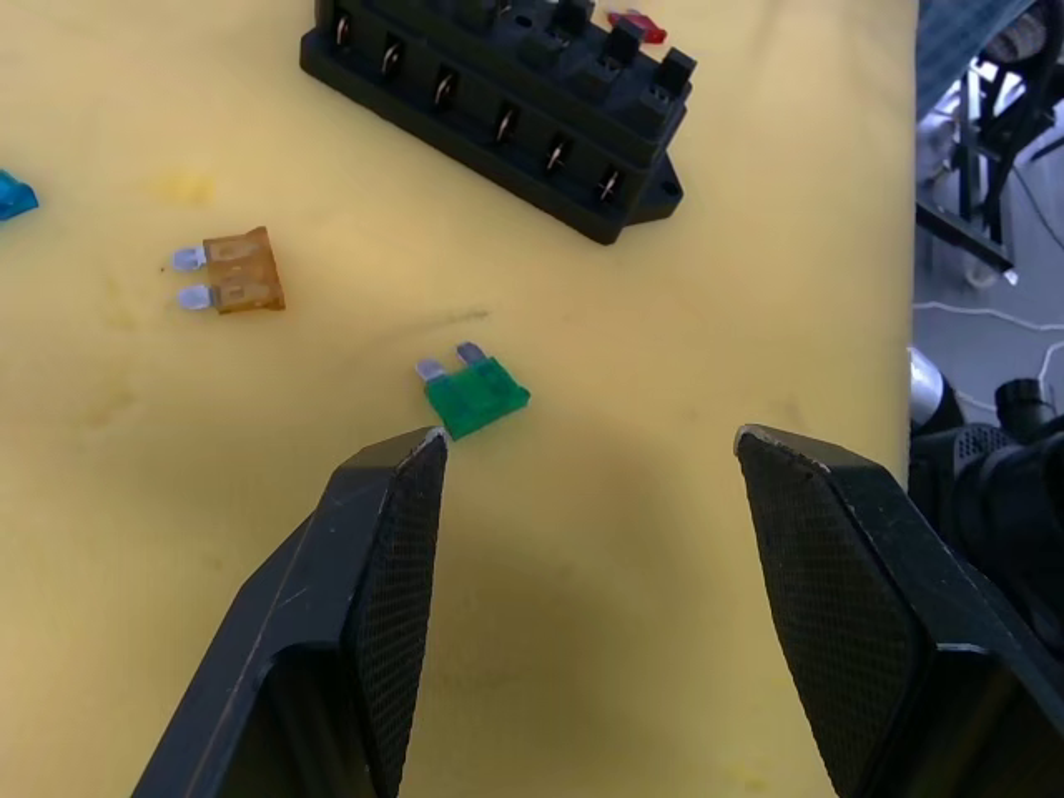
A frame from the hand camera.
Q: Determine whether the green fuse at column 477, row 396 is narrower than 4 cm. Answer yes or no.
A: yes
